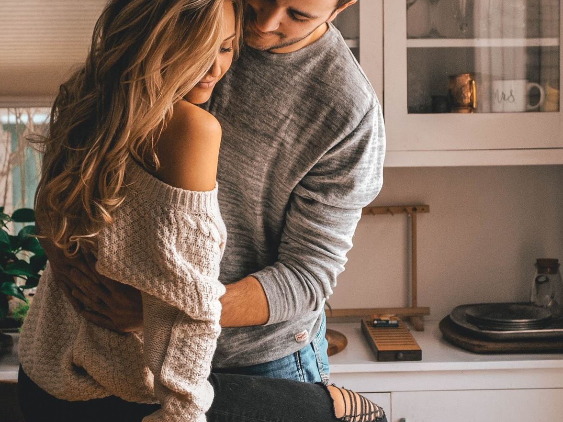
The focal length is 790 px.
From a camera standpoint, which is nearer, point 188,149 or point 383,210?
point 188,149

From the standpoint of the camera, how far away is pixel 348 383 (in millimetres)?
2040

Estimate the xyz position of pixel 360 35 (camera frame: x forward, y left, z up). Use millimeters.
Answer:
(2075, -208, 464)

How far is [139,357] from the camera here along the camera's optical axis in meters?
1.14

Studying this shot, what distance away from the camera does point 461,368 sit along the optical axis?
2035 mm

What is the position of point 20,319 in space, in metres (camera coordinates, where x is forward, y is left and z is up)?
(2.20, 0.72, -0.30)

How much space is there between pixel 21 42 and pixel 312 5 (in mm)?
1420

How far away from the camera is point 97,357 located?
3.73 feet

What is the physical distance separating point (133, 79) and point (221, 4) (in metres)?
0.17

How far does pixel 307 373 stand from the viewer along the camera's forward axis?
1.54 metres

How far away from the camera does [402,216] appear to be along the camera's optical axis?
2.46 metres

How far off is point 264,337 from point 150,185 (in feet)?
1.62

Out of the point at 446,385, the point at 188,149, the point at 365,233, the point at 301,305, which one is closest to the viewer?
the point at 188,149

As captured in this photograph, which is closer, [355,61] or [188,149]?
[188,149]

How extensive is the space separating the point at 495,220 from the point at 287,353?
1189mm

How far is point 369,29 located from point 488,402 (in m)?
1.02

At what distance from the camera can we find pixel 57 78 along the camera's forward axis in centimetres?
237

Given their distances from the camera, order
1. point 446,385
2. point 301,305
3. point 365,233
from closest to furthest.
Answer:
1. point 301,305
2. point 446,385
3. point 365,233

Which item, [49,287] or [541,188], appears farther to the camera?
[541,188]

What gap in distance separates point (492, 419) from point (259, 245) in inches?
37.7

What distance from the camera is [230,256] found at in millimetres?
1478

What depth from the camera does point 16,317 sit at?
86.8 inches

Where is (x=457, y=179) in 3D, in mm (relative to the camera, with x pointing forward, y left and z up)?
(2448, -544, 99)
